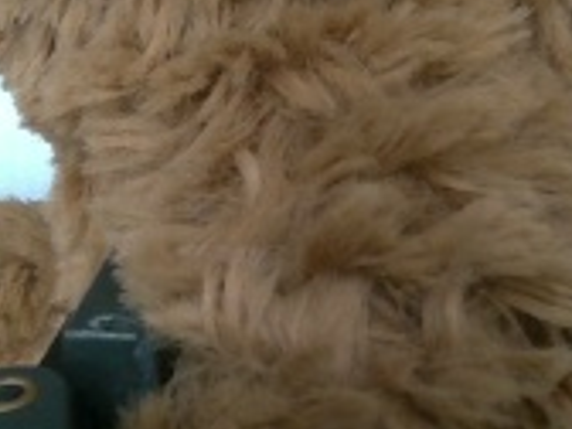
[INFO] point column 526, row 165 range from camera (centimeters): 7.7
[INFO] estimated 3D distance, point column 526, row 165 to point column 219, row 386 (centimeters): 3.9
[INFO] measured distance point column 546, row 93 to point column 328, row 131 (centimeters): 2.4
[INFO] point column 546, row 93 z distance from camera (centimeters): 7.9
